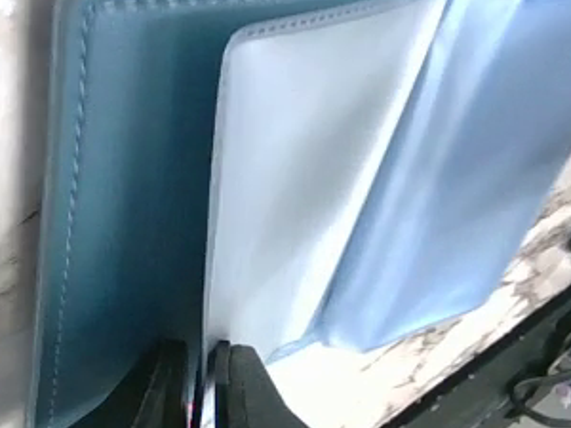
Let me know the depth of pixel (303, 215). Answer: 0.142 meters.
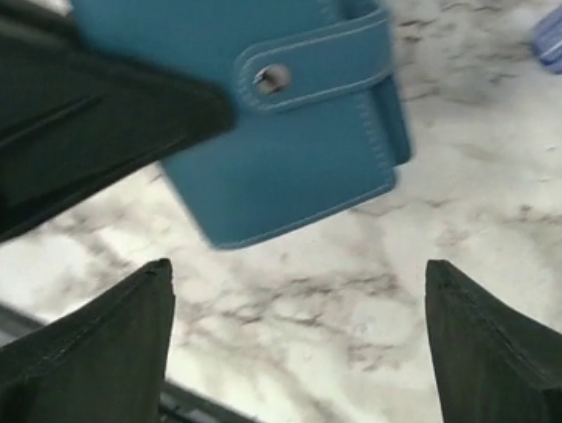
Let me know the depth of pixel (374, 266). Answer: 0.296 meters.
